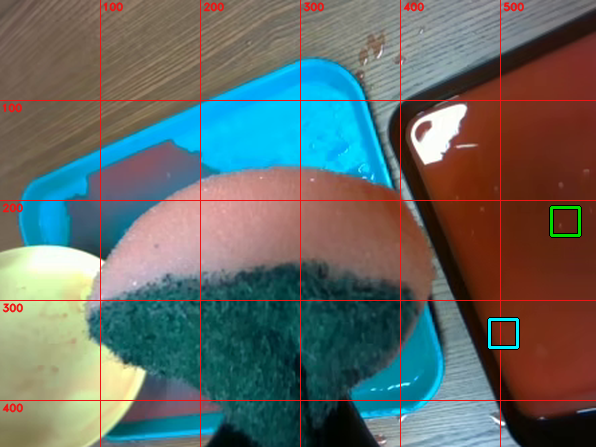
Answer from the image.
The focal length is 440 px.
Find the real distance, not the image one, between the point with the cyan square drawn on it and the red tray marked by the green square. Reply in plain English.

That's roughly 9.6 centimetres.

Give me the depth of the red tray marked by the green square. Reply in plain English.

Roughly 31.1 centimetres from the viewpoint.

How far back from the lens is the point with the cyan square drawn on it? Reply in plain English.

That's 33.6 centimetres.

